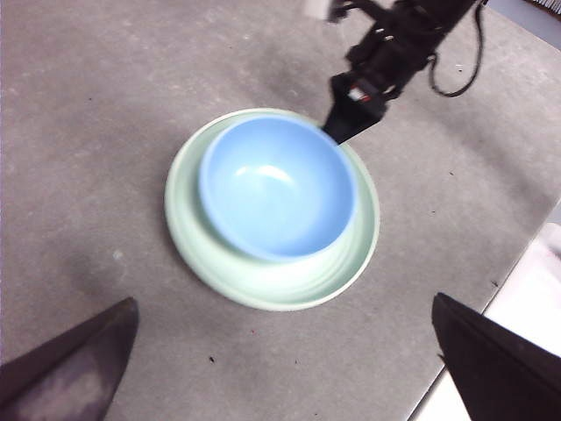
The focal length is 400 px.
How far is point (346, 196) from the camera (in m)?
0.40
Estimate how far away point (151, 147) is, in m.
0.47
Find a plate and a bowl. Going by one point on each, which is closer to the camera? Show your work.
Plate: at (301, 284), depth ≈ 37.2 cm
Bowl: at (277, 183), depth ≈ 41.9 cm
Depths: 37.2 < 41.9
Answer: plate
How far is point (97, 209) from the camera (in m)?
0.41
